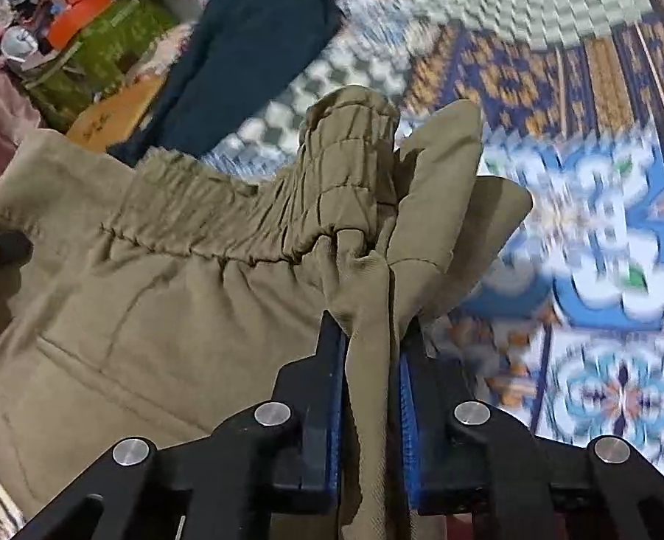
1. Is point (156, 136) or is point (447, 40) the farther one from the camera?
point (156, 136)
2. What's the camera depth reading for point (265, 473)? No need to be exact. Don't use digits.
seventy-two millimetres
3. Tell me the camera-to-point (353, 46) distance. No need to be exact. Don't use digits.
three hundred twenty-one millimetres
